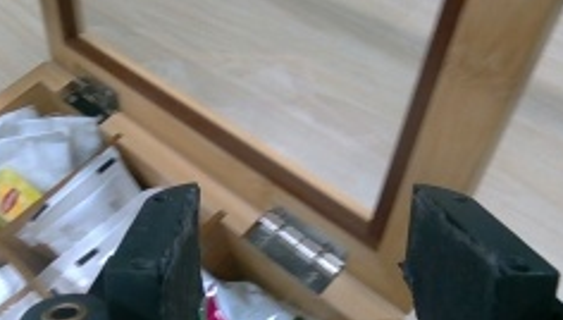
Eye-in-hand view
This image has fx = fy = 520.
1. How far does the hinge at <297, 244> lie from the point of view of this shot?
roughly 7.8 inches
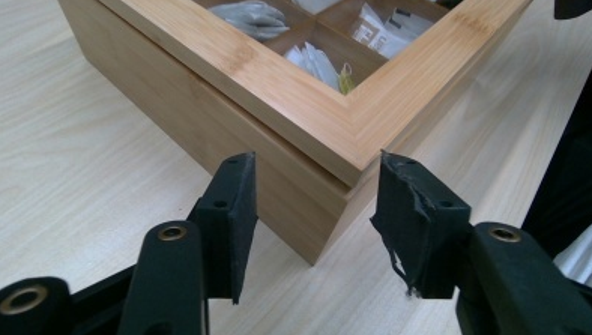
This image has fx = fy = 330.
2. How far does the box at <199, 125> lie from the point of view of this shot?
roughly 6.6 inches
